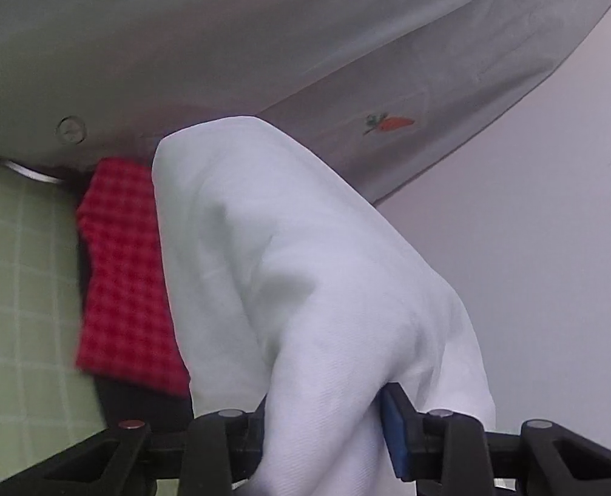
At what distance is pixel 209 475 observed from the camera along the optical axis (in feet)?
0.23

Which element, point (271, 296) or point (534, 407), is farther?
point (534, 407)

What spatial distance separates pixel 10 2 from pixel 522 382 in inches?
20.87

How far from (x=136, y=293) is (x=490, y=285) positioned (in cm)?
33.1

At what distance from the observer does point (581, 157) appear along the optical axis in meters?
0.38

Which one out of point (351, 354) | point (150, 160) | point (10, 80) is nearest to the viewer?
point (351, 354)

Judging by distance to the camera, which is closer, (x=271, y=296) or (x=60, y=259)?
(x=271, y=296)

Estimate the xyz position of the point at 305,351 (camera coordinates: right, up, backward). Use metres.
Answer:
(0.000, -0.028, -0.121)

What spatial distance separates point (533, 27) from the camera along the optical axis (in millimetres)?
377

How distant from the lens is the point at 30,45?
10.73 inches

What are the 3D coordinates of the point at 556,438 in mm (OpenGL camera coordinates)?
(52, -39, -77)

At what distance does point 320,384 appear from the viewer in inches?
4.51

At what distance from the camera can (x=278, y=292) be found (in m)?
0.14

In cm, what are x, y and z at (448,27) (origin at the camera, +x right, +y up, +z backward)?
(12.6, 20.3, -36.0)

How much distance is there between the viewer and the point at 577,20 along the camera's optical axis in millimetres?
382

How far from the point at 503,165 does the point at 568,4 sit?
0.20m

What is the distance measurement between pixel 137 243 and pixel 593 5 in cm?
54.3

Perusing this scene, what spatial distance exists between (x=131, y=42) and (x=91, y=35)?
3.3 centimetres

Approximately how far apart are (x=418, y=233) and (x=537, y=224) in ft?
0.44

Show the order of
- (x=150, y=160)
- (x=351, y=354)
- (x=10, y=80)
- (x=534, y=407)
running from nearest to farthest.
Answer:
1. (x=351, y=354)
2. (x=10, y=80)
3. (x=534, y=407)
4. (x=150, y=160)

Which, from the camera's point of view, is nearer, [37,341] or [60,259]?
[37,341]

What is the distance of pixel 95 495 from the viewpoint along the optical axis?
60 mm

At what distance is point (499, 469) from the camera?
0.08 m
